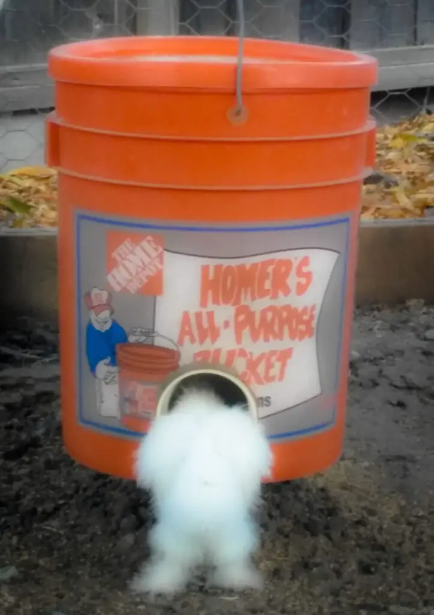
By my estimate, the orange bucket at x=206, y=233 is 1149 mm from the camera.
The bucket rim lies at roughly 1105 mm from the camera.
Seen from the camera, the surface at x=241, y=355 lies at a depth of 1181 mm.
Seen from the camera, the surface at x=19, y=479 lies at a depth of 1322 mm.
The distance from the camera to the surface at x=253, y=185 is 1139 mm.
